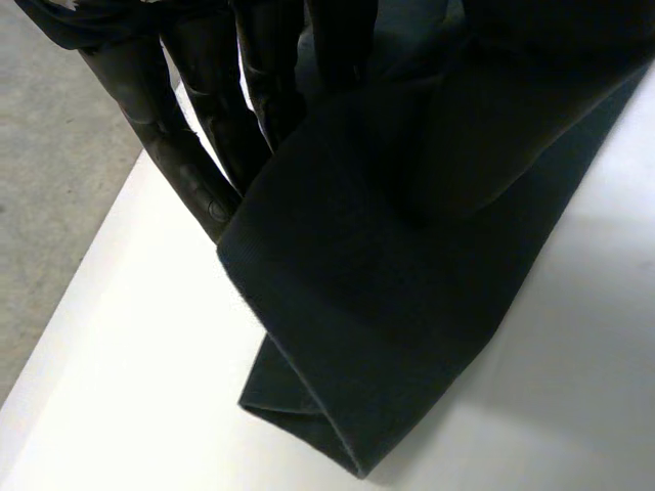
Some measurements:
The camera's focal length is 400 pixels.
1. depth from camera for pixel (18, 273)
478 mm
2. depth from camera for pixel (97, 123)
513 mm
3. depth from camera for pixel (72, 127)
496 mm
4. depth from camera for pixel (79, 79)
494 mm
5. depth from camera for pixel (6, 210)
463 mm
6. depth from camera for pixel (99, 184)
524 mm
